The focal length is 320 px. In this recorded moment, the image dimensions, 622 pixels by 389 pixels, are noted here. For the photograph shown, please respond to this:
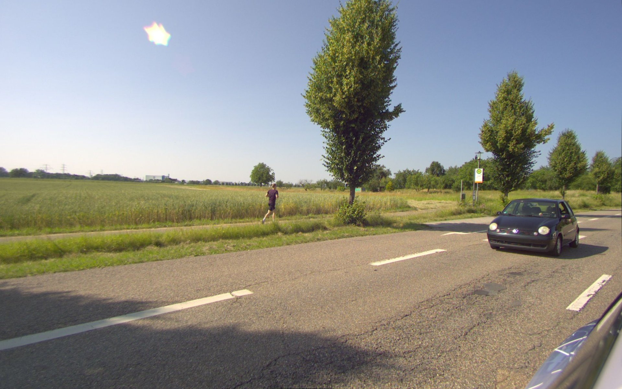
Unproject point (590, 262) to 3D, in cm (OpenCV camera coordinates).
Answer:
(635, 155, 719)

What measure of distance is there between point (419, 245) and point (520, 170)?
74.1 ft

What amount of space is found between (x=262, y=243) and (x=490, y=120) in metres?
26.1

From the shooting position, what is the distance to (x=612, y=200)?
54.2 metres

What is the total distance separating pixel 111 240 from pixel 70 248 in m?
1.00

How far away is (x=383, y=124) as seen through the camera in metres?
14.8

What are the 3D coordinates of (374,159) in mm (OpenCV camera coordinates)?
(3218, -1425, 15176)

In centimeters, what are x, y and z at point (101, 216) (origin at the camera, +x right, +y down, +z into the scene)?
(-847, 101, 1327)

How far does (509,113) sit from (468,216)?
10.5 m

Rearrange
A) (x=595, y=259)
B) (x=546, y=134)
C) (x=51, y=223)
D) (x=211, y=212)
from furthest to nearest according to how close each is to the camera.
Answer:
1. (x=546, y=134)
2. (x=211, y=212)
3. (x=51, y=223)
4. (x=595, y=259)

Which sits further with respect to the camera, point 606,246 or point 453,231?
point 453,231

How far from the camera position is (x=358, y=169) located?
572 inches

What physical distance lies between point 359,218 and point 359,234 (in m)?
2.84

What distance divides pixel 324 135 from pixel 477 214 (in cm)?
1402

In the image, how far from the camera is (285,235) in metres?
11.8

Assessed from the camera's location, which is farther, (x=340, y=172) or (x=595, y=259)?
(x=340, y=172)

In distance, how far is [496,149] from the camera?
2683 centimetres

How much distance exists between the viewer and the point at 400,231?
43.5ft

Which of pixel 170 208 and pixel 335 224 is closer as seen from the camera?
pixel 335 224

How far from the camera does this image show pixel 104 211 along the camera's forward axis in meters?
13.5

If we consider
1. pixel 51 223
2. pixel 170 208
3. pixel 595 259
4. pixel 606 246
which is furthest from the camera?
pixel 170 208

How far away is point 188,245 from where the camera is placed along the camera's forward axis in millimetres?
8975

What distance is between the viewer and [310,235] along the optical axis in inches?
453
